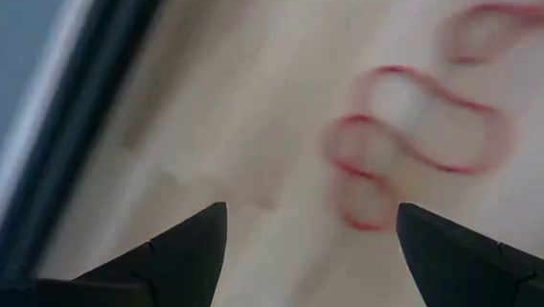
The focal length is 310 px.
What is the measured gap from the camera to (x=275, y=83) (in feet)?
0.528

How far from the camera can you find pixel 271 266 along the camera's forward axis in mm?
174

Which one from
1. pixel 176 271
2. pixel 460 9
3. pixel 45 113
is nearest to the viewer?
pixel 176 271

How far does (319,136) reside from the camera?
0.532 ft

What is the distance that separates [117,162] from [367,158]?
0.136 metres

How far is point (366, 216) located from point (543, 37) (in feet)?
0.402

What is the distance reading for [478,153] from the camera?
0.155m

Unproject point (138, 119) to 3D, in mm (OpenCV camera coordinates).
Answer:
(-72, -18, 171)

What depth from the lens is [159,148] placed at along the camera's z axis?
0.172m

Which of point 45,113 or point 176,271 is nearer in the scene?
point 176,271

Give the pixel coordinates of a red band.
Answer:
(409, 130)

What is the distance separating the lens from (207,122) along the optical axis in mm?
167

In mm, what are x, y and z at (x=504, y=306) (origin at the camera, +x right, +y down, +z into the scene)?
(47, 31, 59)

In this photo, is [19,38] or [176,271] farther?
[19,38]

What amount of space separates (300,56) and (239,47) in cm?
3.1

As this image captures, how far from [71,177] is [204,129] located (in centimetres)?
8.1

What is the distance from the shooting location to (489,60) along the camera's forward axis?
5.86 inches

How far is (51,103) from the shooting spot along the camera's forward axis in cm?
16.7
